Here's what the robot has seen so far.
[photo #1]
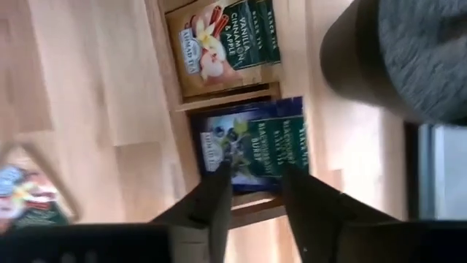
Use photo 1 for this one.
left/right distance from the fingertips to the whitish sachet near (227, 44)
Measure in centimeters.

I'd say 1.9 cm left.

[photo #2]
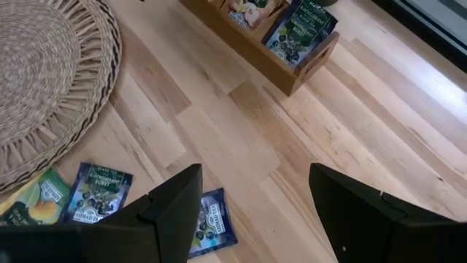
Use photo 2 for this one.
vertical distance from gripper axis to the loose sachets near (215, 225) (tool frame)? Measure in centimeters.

Moving 13.6 cm down aligns it.

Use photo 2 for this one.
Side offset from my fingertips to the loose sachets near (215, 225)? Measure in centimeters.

Best guess: 3.7 cm left.

